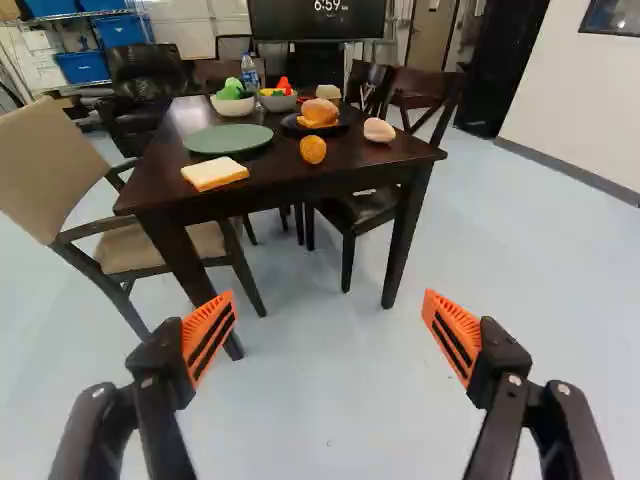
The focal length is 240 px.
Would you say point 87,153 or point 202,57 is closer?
point 87,153

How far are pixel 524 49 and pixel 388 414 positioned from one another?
3.590m

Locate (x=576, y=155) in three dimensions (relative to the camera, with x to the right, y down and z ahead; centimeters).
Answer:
(241.7, -98.8, 225.4)

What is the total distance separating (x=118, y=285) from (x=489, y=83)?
3.965 meters

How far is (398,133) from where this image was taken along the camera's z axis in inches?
29.82

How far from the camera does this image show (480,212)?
5.756 feet

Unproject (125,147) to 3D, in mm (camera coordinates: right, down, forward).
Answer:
(-2023, -1070, 2291)

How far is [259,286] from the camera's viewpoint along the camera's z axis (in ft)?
3.943

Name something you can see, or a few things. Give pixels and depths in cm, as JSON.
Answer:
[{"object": "armchair", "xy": [129, 250], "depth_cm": 77.9}]

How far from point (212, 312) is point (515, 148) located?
366.7 centimetres

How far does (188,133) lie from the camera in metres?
0.755

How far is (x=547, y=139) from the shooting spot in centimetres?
243.5

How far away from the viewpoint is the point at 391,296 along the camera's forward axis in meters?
1.059

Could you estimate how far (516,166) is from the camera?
242.4 centimetres

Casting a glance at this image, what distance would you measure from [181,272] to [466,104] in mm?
3961

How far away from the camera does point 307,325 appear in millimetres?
1049

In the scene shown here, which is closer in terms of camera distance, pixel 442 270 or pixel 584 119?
pixel 442 270
